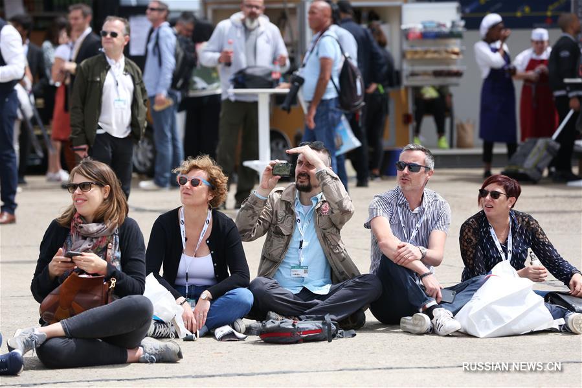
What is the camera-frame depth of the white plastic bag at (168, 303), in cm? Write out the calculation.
Edges: (145, 279), (194, 339)
True size across the view ≈ 40.1 cm
Size in pixels = √((194 - 145)² + (339 - 279)²) = 77 px
Focal length ≈ 2030 px
Depth = focal length · true size / size in pixels = 2030 · 40.1 / 77 = 1057.2 cm
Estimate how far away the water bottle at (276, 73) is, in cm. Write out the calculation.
Edges: (276, 60), (276, 86)
True size across the view ≈ 25.2 cm
Size in pixels = 86 - 60 = 26 px
Depth = focal length · true size / size in pixels = 2030 · 25.2 / 26 = 1967.5 cm
